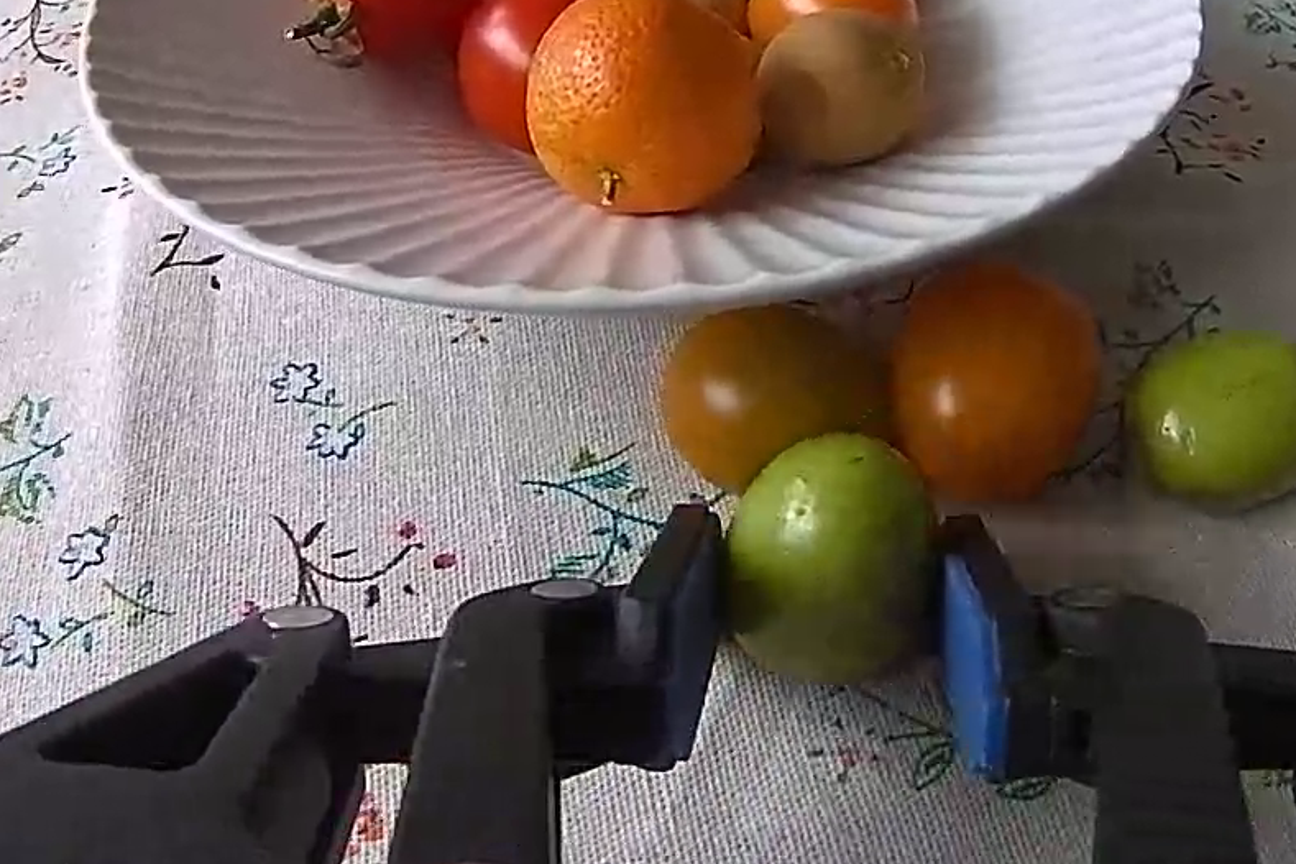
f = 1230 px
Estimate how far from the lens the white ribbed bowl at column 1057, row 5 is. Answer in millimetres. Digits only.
228
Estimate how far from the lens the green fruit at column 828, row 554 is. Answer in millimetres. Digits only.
137
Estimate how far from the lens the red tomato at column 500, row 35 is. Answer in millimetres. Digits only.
199
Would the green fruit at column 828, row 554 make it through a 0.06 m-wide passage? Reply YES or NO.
YES.
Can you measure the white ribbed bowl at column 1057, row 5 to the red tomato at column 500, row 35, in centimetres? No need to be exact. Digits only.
10
